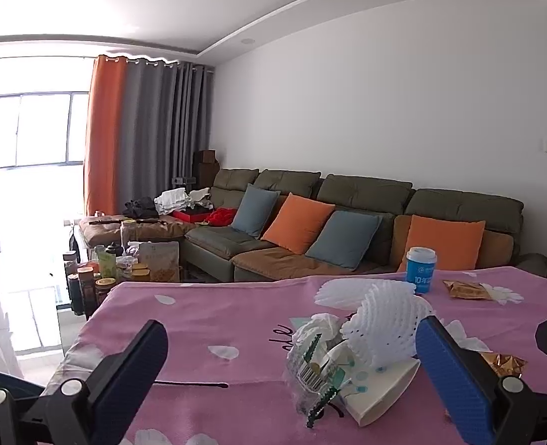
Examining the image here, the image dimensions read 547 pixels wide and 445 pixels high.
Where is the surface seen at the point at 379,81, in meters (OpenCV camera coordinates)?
(0.766, -1.051, 2.017)

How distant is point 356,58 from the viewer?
216.6 cm

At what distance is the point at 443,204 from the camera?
1523 millimetres

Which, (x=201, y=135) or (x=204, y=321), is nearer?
(x=204, y=321)

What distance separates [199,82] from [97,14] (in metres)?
1.870

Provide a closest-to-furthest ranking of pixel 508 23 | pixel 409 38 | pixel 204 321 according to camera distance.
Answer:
pixel 204 321 → pixel 508 23 → pixel 409 38

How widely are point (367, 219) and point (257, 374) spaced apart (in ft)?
5.060

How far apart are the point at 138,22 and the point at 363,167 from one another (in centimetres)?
264.3

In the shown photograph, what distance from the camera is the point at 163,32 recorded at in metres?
2.791

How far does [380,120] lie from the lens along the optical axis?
79.93 inches

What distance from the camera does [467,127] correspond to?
153.7 centimetres

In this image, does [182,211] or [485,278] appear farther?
[182,211]

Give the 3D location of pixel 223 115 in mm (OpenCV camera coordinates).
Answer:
(-645, -1356, 3728)

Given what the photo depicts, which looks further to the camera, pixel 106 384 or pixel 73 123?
pixel 73 123

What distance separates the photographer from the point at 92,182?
3.178m

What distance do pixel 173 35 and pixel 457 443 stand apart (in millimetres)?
3786

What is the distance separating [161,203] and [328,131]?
5.783ft

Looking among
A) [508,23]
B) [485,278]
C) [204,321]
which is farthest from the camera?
[508,23]

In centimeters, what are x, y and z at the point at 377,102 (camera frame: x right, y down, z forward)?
(74.8, -88.5, 203.9)

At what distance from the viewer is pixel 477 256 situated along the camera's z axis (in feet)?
3.860

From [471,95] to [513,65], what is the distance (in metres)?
0.364

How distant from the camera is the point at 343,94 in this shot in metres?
2.281

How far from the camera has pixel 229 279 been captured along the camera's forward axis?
188.7cm
